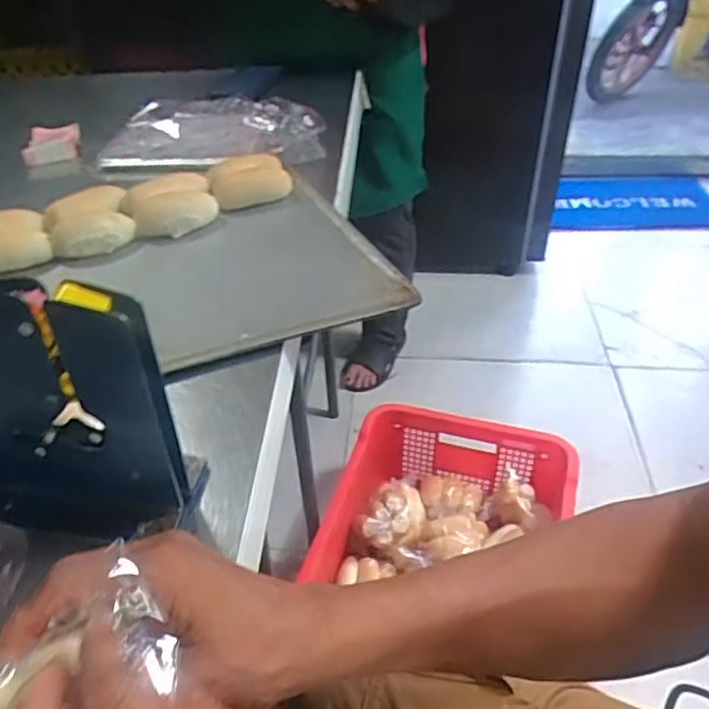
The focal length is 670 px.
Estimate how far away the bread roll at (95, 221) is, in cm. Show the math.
Opposite edges: (50, 245), (134, 221)
Physical size: about 8.7 cm
Apparent size = sqrt((134 - 50)^2 + (245 - 221)^2) = 87 px
Depth = focal length * physical size / apparent size = 670 * 8.7 / 87 = 67.0 cm
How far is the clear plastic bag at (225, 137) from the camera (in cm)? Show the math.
Opposite edges: (96, 157), (325, 148)
Physical size: about 29.3 cm
Apparent size = sqrt((325 - 96)^2 + (157 - 148)^2) = 229 px
Depth = focal length * physical size / apparent size = 670 * 29.3 / 229 = 85.7 cm
